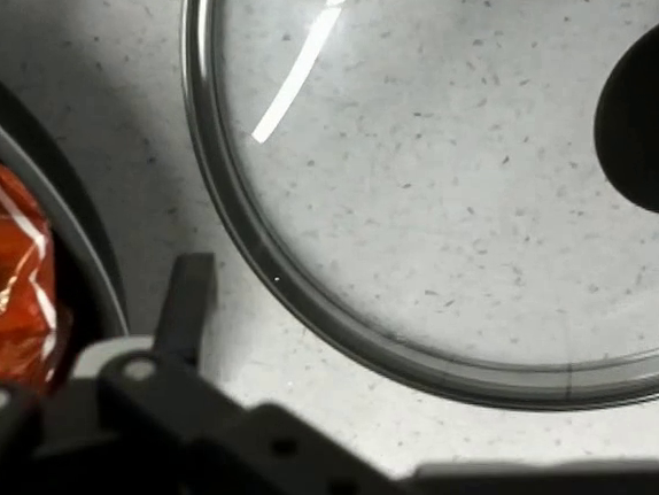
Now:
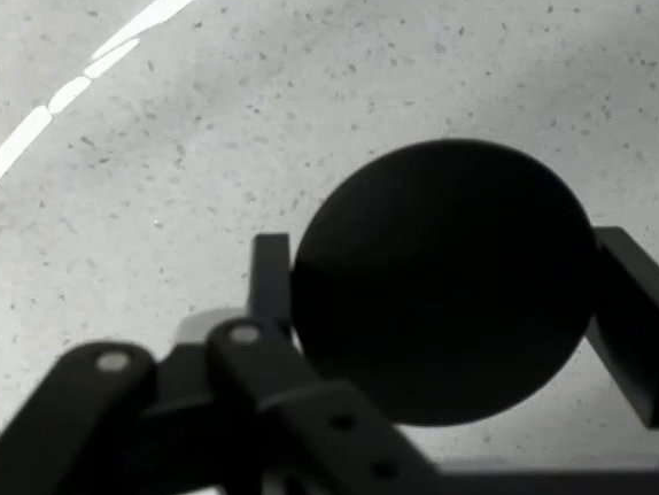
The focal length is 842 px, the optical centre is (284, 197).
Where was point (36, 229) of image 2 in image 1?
[390, 393]
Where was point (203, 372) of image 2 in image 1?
on the gripper
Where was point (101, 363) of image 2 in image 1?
on the gripper
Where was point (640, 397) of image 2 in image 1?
on the gripper
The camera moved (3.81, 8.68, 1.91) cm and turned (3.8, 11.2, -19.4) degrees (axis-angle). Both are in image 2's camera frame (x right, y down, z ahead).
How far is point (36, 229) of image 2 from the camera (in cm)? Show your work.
Same point in image 1: (390, 393)
Lens distortion: small
Without the rotation = (390, 393) rotated by (-3.8, -11.2, 19.4) degrees = (146, 449)
Parallax in y = 449 - 229 = 220 px
Pixels from centre = 449 - 197 = 252 px
Depth = (focal length * move down - pixels from centre * move ahead) / parallax = (842 * 8.68 - 252 * 1.91) / 220 = (7308.56 - 481.32) / 220 = 6827.24 / 220 = 31.0 cm
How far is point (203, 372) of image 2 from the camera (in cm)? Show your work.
Same point in image 1: it moves with the camera, so can't triangulate
Depth by eye: about 12.3 cm
